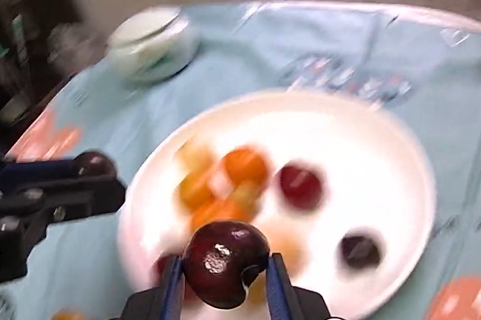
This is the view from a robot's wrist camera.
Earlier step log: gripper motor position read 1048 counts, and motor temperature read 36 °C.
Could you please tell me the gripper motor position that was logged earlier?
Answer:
1048 counts.
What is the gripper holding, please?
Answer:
A dark red, cherry-like fruit.
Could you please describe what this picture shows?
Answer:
A gripper holds a dark, shiny, round fruit over a white plate with blurry orange, red and dark fruit-like items, on a table with a light blue patterned covering.
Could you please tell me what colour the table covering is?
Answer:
Mostly light blue.
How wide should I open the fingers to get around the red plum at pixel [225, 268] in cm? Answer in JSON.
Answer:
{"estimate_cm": 2.9}
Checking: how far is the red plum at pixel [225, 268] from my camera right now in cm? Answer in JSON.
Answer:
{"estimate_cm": 12.2}
